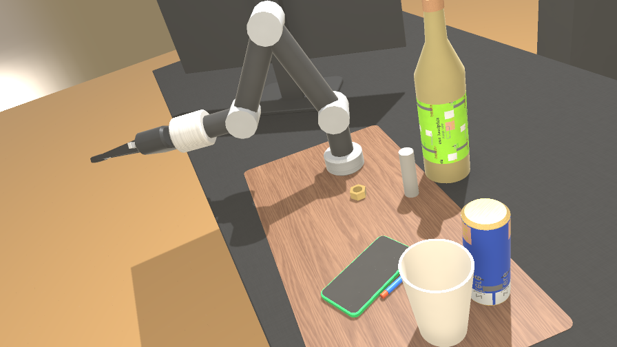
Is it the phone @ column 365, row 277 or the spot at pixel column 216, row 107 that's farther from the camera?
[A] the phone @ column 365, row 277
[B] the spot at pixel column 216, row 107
B
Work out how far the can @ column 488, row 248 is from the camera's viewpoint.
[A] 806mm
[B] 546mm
B
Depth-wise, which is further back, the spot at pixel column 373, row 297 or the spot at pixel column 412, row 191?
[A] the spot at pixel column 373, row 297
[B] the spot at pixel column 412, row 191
B
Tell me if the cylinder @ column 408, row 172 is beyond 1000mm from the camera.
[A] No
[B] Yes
A
